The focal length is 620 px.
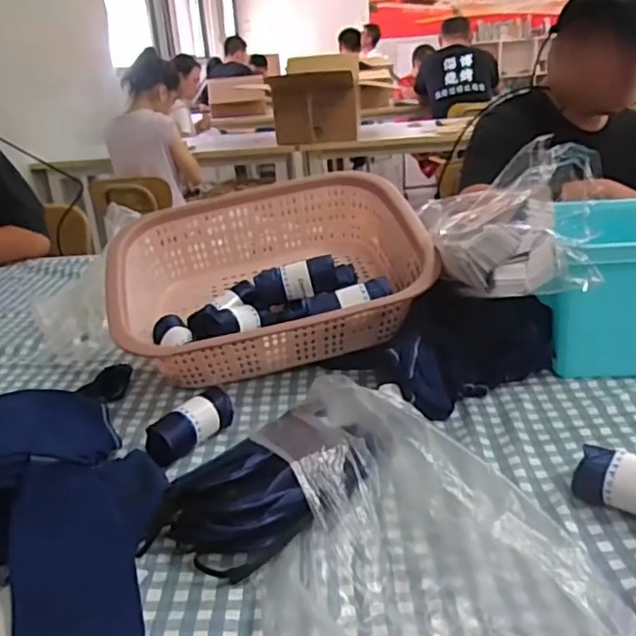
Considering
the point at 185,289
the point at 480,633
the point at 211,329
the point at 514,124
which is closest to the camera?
the point at 480,633

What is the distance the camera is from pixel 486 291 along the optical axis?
629 mm

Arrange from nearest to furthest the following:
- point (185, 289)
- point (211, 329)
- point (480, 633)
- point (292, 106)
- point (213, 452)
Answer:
point (480, 633) < point (213, 452) < point (211, 329) < point (185, 289) < point (292, 106)

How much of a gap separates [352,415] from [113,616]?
10.02 inches

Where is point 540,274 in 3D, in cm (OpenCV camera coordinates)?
(22.4, -4.3, 63.0)

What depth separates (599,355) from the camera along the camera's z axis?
70.3cm

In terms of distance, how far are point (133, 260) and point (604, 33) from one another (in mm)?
1022

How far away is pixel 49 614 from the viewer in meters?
0.429

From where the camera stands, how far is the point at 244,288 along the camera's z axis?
798mm

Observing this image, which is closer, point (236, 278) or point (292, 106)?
point (236, 278)

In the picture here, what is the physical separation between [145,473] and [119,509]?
5.5 centimetres

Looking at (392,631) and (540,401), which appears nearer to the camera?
(392,631)

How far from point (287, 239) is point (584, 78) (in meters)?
0.805

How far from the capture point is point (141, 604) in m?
0.442

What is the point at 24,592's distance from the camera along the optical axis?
1.455 ft

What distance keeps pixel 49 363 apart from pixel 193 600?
483mm

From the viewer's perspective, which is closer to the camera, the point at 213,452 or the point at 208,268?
the point at 213,452

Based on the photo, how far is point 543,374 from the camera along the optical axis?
72.2cm

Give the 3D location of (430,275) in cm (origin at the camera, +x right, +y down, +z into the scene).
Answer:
(12.7, -4.8, 70.1)

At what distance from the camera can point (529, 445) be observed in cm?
59.8

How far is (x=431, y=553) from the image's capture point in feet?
1.556

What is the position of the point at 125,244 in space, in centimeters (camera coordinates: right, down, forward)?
(-24.3, -9.3, 77.5)

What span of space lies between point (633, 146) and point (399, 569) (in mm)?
1476
